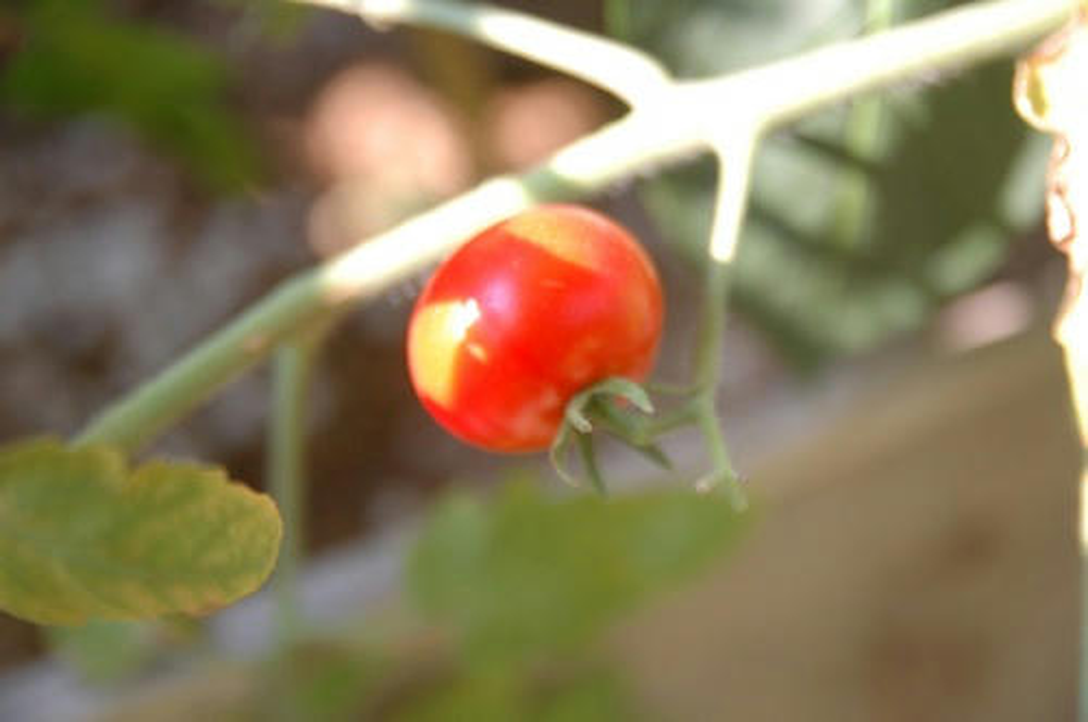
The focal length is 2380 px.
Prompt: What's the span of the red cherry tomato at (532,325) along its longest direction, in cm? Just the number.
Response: 2.5

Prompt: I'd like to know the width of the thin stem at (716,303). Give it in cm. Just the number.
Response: 0.2

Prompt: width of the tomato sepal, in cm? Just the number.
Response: 1.1

